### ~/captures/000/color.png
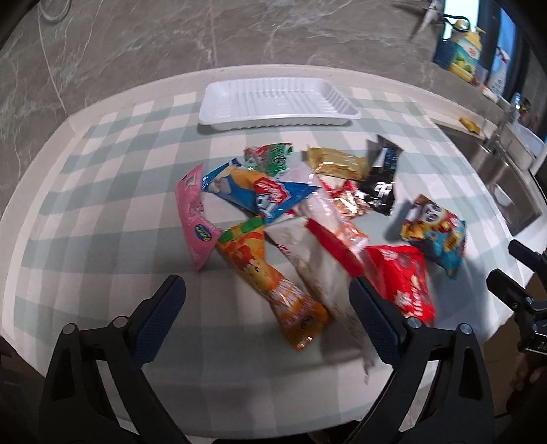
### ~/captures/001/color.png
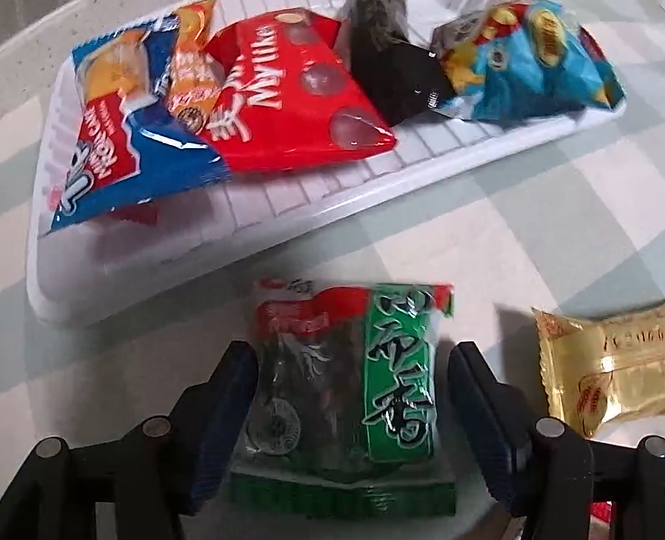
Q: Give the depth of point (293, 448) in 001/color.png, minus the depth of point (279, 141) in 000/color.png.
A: -26.3 cm
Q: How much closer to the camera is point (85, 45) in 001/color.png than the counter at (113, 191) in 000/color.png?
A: 14.4 cm
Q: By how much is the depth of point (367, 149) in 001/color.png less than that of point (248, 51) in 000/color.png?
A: 30.3 cm
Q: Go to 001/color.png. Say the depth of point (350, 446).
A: 10.2 cm
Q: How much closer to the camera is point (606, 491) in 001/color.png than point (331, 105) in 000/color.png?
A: 40.8 cm
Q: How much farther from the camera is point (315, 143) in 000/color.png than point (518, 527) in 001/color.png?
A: 27.3 cm
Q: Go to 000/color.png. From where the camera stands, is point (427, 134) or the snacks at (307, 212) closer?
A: the snacks at (307, 212)
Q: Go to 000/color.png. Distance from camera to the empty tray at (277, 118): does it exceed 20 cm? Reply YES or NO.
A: YES
